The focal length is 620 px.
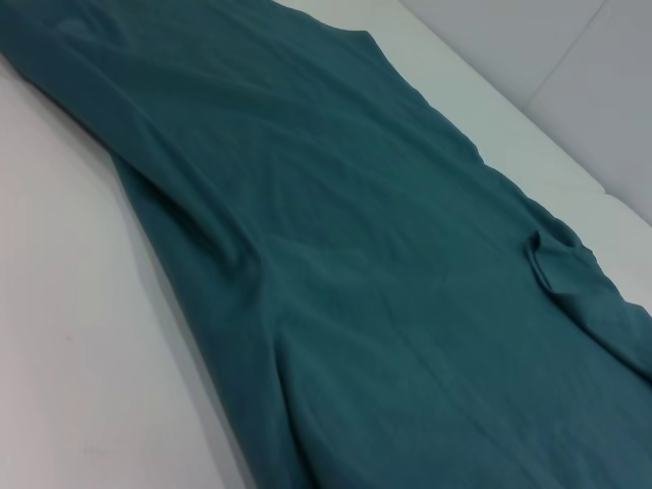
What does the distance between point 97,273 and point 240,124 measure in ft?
0.668

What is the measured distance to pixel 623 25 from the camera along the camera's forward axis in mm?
901

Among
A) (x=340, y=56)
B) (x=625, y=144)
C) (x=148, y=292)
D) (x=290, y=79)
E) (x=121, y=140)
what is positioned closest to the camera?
(x=148, y=292)

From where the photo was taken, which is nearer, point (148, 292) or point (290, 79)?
point (148, 292)

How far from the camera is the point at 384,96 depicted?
67.8 cm

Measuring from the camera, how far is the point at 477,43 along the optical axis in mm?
1074

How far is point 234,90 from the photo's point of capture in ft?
1.562

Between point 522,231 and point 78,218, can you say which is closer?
point 78,218

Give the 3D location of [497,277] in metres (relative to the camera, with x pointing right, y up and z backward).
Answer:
(0.134, -0.022, -0.470)

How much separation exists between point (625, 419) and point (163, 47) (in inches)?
16.52

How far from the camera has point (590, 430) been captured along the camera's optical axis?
0.375 meters

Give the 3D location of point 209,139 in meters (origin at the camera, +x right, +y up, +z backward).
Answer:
(-0.072, 0.072, -0.405)

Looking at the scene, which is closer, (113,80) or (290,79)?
(113,80)

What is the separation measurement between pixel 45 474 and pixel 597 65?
3.114 feet

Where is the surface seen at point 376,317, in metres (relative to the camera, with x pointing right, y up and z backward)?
(0.032, -0.038, -0.346)

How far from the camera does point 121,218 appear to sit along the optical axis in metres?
0.305

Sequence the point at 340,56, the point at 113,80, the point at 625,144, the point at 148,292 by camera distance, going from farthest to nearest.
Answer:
the point at 625,144 → the point at 340,56 → the point at 113,80 → the point at 148,292

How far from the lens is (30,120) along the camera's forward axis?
0.327 m

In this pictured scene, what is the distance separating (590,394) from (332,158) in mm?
245

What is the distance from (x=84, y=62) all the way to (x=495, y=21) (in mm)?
842

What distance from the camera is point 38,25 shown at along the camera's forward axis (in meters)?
0.385

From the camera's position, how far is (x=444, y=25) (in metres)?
1.120

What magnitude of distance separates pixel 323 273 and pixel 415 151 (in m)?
0.278
